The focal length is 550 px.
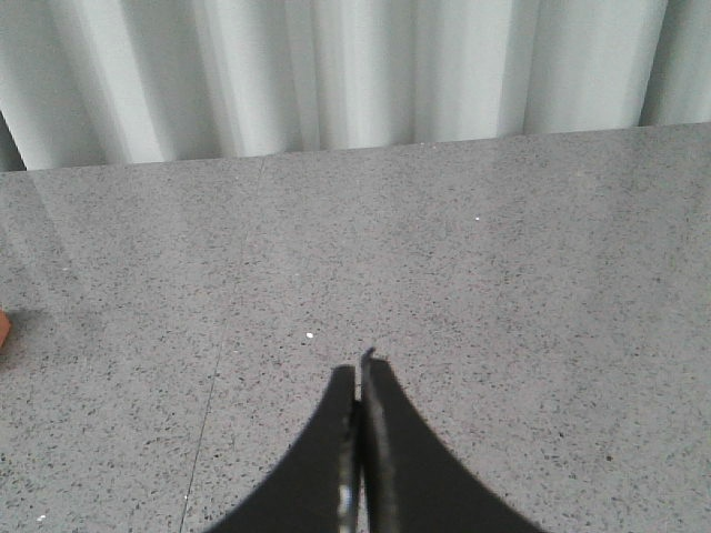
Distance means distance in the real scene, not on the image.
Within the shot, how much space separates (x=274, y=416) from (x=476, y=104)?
443 millimetres

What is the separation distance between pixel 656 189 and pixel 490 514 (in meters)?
0.56

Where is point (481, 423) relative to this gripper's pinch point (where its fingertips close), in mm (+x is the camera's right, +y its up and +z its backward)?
(76, -71, -218)

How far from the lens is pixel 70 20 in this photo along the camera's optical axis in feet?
1.89

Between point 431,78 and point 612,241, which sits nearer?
point 612,241

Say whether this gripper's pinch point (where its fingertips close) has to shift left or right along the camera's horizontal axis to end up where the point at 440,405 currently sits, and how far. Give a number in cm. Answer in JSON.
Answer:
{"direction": "right", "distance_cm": 5.3}

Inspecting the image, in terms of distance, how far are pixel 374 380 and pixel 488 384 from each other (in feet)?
0.90

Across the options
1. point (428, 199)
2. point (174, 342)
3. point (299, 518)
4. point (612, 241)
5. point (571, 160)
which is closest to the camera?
point (299, 518)

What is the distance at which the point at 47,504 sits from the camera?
30.8 cm

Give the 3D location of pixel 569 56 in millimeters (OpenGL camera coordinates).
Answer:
(246, 224, -624)

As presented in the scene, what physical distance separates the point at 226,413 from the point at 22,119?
467 millimetres

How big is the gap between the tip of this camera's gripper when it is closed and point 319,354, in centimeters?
27.4

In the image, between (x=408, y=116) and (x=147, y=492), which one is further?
(x=408, y=116)

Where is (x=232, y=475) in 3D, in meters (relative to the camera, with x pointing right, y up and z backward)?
(-0.068, -0.127, -0.316)

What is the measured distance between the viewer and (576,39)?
611 mm

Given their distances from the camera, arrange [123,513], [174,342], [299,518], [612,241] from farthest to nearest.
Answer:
[612,241] → [174,342] → [123,513] → [299,518]

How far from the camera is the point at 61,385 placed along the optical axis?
0.38 meters

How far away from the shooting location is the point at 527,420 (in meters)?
0.34

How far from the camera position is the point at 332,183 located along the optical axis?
1.914ft

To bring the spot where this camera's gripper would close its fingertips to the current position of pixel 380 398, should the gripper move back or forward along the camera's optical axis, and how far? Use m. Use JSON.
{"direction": "back", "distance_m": 0.021}

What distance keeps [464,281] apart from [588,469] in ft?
0.56

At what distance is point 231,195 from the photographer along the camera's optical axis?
57.4 centimetres

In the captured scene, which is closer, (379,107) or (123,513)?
(123,513)

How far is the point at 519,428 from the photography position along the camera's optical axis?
13.02 inches

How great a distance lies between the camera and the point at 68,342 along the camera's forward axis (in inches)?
16.18

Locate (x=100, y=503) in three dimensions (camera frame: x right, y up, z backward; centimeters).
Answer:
(-14.0, -13.9, -30.7)

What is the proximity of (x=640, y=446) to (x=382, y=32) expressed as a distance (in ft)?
1.48
